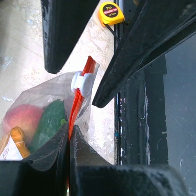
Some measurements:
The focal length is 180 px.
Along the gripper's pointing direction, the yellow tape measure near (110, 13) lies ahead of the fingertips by 36 centimeters.
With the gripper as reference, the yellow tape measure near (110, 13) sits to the right.
